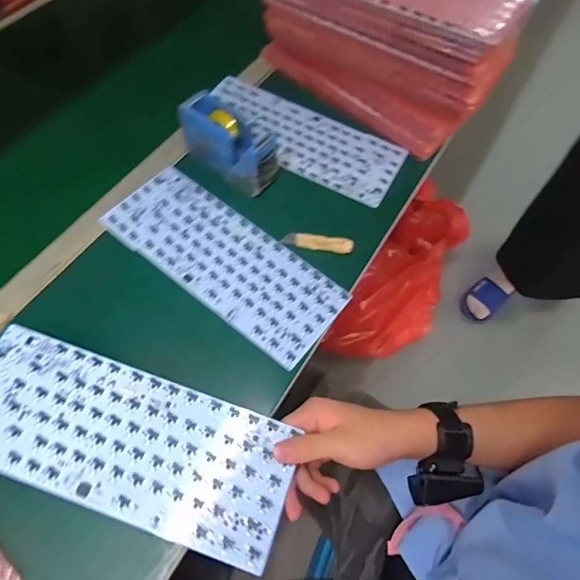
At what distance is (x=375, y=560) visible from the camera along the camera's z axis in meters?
0.492

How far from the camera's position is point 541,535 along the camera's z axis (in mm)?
291

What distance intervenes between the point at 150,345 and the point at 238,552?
0.823 feet

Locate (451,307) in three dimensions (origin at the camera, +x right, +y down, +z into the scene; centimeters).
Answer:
(53.8, 5.8, 144.0)

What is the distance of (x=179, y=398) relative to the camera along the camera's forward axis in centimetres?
41.0

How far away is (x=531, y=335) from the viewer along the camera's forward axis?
135.2 centimetres

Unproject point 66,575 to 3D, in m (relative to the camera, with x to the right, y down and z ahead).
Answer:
(-0.198, 0.253, 0.382)

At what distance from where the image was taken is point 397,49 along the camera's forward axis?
0.535m

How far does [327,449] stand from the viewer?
39.2cm

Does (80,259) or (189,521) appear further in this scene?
(80,259)

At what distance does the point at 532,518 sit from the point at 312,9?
60.7cm

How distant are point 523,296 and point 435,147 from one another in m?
0.852

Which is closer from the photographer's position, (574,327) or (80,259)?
(80,259)

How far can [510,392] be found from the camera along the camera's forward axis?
145.2 centimetres

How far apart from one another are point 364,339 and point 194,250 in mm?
742

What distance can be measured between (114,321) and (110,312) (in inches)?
0.45

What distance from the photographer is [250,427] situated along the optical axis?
1.319 ft

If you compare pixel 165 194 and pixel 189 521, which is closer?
pixel 189 521

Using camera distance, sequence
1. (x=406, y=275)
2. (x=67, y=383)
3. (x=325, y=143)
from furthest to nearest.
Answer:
(x=406, y=275) → (x=325, y=143) → (x=67, y=383)

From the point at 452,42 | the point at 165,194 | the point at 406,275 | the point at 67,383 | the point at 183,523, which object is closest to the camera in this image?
the point at 183,523

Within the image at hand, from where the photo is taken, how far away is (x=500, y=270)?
1.329 meters

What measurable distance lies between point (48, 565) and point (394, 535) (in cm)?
35.1

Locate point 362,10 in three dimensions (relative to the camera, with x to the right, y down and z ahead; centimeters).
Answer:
(8.9, -34.3, 52.8)
